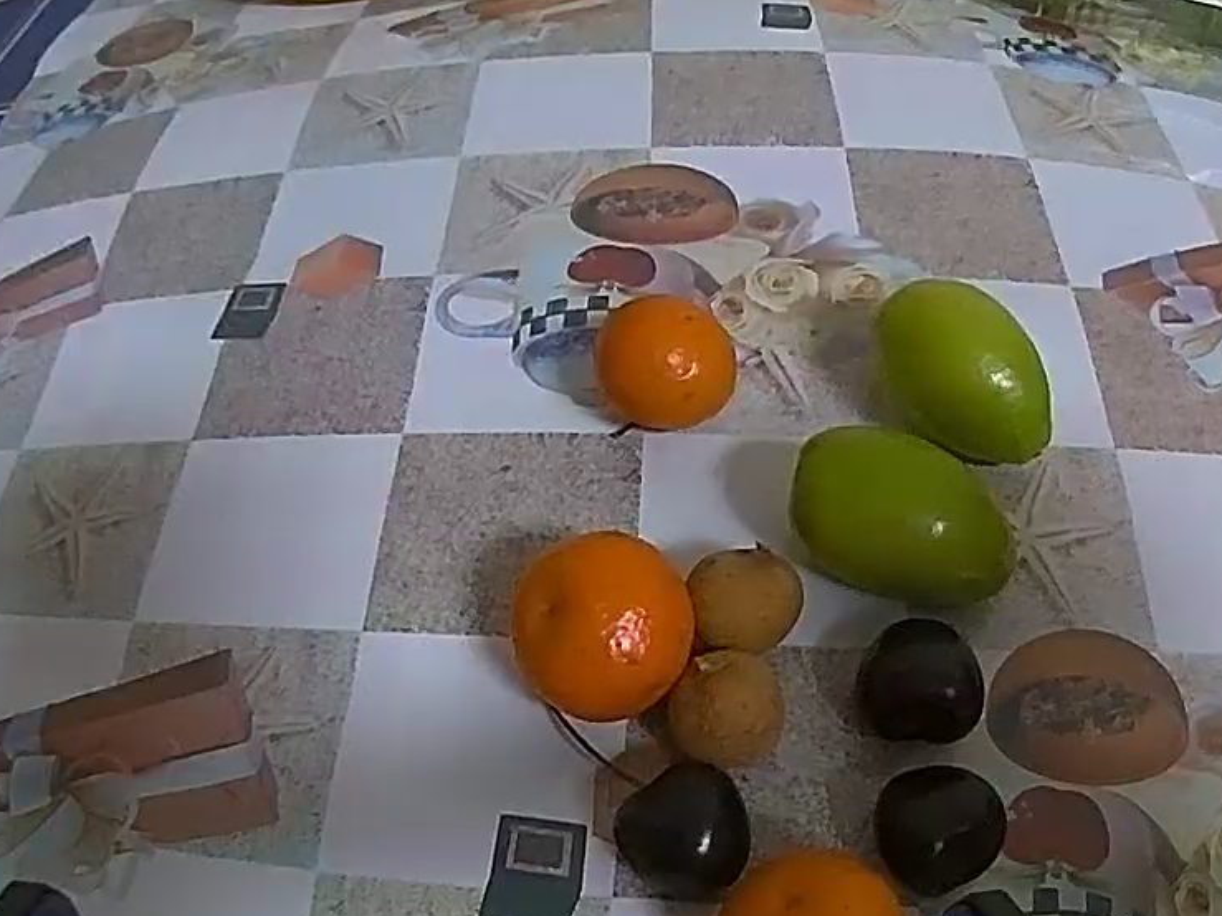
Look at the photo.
**What's the as-the-crow-flies distance from the smaller orange at pixel <667, 357> to the dark fruit at pixel <915, 680>?**
about 0.100 m

**Give your best guess for how wide the smaller orange at pixel <667, 357> is.**
about 0.035 m

**Looking at this photo, what's the depth of the dark fruit at pixel <915, 680>?**
about 0.203 m

**Say the depth of the smaller orange at pixel <667, 357>.**
about 0.246 m

